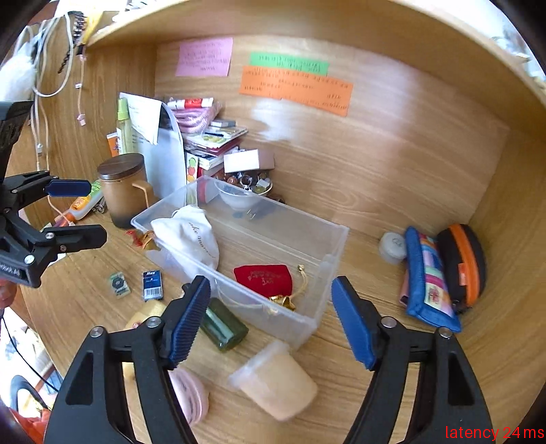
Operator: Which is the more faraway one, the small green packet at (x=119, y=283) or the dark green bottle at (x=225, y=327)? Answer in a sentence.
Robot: In this photo, of the small green packet at (x=119, y=283) and the dark green bottle at (x=225, y=327), the more distant one is the small green packet.
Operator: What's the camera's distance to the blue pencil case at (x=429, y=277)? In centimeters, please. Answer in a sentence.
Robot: The z-distance from the camera to the blue pencil case at (x=429, y=277) is 24.5 centimetres.
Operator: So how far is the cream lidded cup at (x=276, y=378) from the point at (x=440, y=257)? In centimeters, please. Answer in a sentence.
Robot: Measured point to point, the cream lidded cup at (x=276, y=378) and the point at (x=440, y=257) are 33.0 centimetres apart.
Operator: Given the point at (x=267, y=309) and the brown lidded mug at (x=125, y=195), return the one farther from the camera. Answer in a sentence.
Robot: In terms of distance to the camera, between the point at (x=267, y=309) and the brown lidded mug at (x=125, y=195) the larger belongs to the brown lidded mug at (x=125, y=195).
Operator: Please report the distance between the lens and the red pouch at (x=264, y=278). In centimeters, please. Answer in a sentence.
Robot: Relative to the camera, the red pouch at (x=264, y=278) sits at a depth of 26.4 centimetres.
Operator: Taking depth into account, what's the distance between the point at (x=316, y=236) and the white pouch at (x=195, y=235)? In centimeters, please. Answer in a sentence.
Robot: distance from the point at (x=316, y=236) to the white pouch at (x=195, y=235) is roughly 17.5 centimetres
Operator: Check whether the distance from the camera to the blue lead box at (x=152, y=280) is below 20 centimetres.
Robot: no
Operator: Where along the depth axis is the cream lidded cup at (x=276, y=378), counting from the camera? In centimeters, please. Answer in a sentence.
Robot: The depth at the cream lidded cup at (x=276, y=378) is 14.0 centimetres.
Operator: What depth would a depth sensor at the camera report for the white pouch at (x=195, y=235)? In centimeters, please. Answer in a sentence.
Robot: The estimated depth of the white pouch at (x=195, y=235) from the camera is 24.8 centimetres.
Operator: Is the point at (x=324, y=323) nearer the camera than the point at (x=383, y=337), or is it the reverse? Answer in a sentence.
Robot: Comparing the point at (x=324, y=323) and the point at (x=383, y=337), the smaller distance from the camera belongs to the point at (x=383, y=337).
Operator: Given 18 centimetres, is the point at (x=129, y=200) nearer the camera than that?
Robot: no
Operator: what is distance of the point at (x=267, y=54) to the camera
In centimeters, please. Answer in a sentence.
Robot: The camera sees the point at (x=267, y=54) at a depth of 28.8 centimetres.
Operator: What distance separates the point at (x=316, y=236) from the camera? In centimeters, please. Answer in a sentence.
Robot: Along the camera's viewing axis, the point at (x=316, y=236) is 31.3 centimetres out.
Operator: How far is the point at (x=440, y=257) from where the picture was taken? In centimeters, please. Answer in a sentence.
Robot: In this image, the depth of the point at (x=440, y=257) is roughly 27.5 centimetres.
